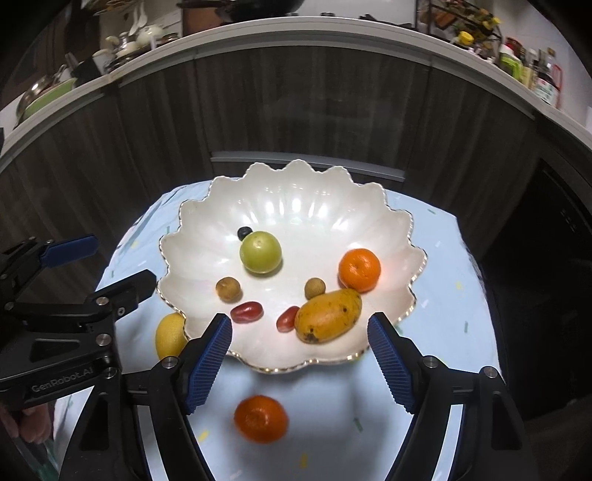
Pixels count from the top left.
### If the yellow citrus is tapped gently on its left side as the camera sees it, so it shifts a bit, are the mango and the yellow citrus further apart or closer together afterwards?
closer together

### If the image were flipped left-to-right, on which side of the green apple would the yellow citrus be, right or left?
right

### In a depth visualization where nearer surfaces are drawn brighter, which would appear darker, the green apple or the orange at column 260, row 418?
the green apple

